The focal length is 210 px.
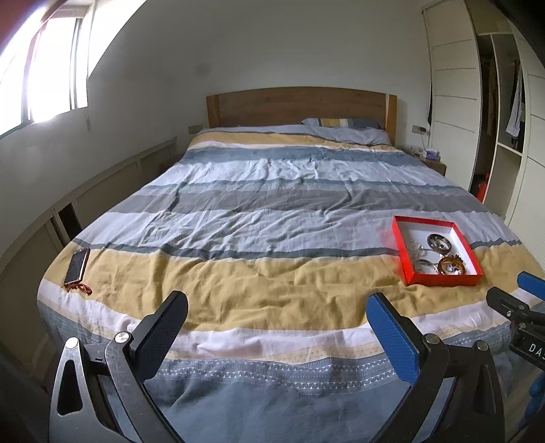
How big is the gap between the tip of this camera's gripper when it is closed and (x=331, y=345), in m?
0.185

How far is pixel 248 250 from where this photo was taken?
462 mm

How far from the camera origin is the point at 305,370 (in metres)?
0.226

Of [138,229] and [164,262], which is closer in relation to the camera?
[164,262]

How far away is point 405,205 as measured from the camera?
0.601 meters

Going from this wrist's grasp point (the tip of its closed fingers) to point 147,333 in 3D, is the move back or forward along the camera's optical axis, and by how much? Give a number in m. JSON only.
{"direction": "back", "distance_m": 0.065}

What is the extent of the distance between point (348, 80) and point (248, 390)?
2.233 meters

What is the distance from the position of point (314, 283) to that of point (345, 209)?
0.313 metres

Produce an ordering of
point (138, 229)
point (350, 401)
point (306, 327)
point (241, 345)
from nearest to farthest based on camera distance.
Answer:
1. point (350, 401)
2. point (241, 345)
3. point (306, 327)
4. point (138, 229)

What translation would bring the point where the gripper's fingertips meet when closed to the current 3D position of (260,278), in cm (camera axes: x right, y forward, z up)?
(-3.1, 24.8, -5.1)

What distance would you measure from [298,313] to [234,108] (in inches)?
78.88

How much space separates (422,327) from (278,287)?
0.859 feet

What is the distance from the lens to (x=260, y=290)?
0.353 metres

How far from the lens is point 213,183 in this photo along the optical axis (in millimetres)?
813

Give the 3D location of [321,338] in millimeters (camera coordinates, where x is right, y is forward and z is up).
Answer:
(62, 262, -148)

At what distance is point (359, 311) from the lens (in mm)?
304

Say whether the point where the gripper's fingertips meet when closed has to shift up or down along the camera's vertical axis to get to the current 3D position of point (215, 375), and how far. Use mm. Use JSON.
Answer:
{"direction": "down", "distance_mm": 151}

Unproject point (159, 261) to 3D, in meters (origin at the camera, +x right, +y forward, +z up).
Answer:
(-0.265, 0.420, -0.066)

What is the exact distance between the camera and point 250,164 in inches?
40.64

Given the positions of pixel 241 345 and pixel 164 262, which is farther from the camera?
pixel 164 262

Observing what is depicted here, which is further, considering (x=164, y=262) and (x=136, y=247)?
(x=136, y=247)

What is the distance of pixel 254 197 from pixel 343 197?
296mm

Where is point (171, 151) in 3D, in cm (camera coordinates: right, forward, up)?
(-114.2, 194.3, 86.6)

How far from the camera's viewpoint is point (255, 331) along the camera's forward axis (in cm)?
28.6

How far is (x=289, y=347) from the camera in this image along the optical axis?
0.257m

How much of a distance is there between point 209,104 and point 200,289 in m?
1.993

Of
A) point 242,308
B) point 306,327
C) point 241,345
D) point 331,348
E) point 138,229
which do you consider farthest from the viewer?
point 138,229
